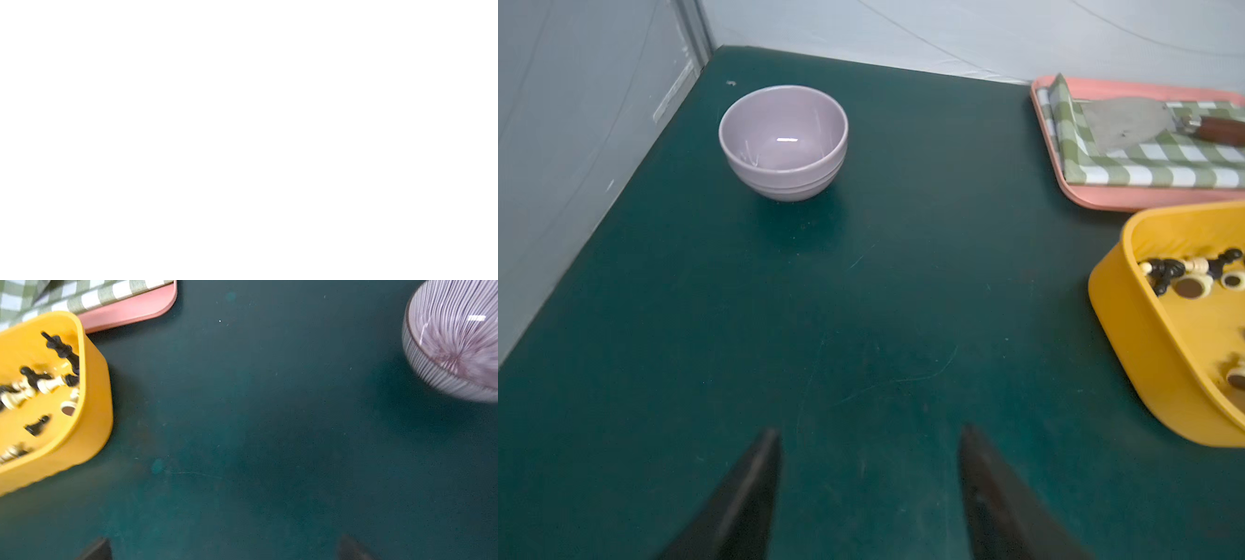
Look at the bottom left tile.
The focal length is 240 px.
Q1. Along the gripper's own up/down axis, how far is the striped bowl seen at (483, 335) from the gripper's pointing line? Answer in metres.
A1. Up: 0.049 m.

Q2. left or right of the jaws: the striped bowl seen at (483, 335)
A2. Right.

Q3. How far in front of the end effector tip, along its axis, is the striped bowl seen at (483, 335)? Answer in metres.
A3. 0.163 m.

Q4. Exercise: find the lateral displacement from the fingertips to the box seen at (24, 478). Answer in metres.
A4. Left: 0.199 m.

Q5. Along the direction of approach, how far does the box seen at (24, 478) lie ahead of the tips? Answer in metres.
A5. 0.130 m.

